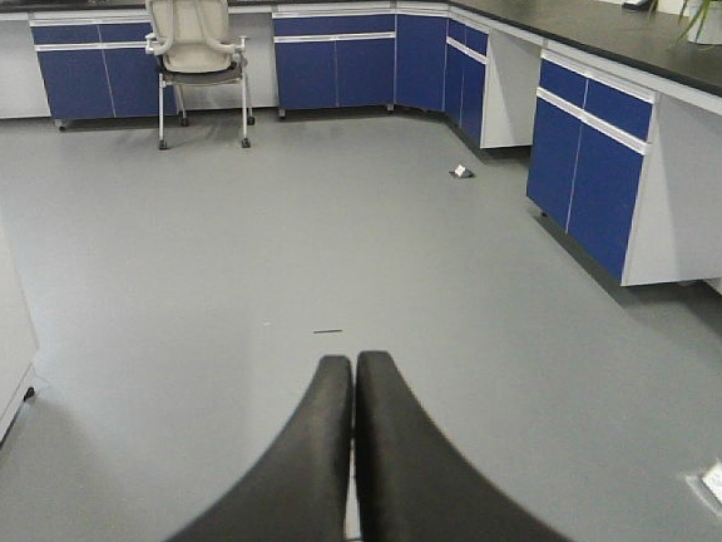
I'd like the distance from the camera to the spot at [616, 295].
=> about 203.8cm
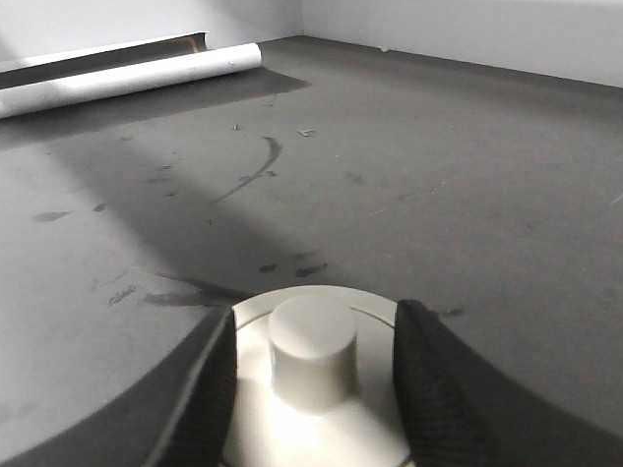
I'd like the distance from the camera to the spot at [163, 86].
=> about 71.0cm
